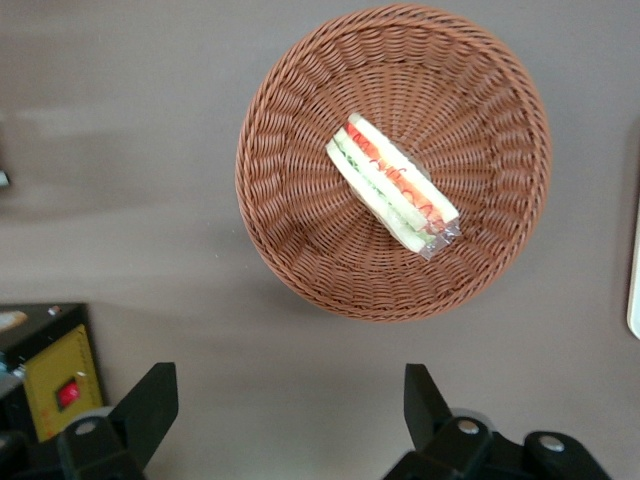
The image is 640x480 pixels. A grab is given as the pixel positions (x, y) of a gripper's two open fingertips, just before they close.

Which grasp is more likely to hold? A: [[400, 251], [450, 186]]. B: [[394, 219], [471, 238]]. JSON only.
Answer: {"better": "A", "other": "slips"}

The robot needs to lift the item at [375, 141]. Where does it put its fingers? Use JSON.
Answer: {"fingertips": [[379, 237], [441, 170]]}

